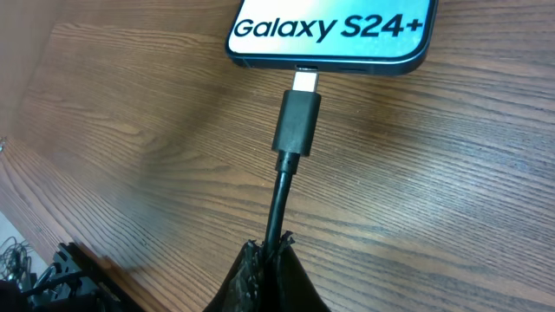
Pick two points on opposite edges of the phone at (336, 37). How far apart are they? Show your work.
True span ≈ 7.5 cm
Edges: (227, 37), (430, 37)
Span in pixels = 430 - 227 = 203 px
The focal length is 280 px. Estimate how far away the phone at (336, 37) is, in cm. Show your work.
Distance from the camera = focal length · true span / span in pixels = 280 · 7.5 / 203 = 10.3 cm
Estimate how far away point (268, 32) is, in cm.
10.9
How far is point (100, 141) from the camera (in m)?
0.468
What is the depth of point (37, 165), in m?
0.552
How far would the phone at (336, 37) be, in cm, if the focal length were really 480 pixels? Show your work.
Distance from the camera = focal length · true span / span in pixels = 480 · 7.5 / 203 = 17.7 cm
